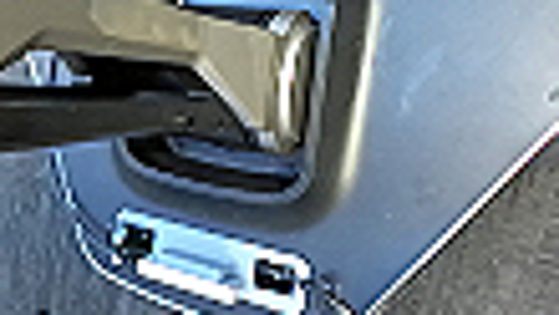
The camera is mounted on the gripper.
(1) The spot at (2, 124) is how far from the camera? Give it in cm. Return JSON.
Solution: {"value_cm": 16.4}
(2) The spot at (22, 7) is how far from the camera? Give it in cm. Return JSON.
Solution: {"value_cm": 15.4}
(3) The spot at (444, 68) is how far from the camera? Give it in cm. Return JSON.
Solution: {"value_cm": 38.6}
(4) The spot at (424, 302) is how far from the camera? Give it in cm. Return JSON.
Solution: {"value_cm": 69.4}
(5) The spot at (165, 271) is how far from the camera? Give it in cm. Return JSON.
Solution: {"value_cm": 44.9}
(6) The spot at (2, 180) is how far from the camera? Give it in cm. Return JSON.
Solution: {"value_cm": 97.6}
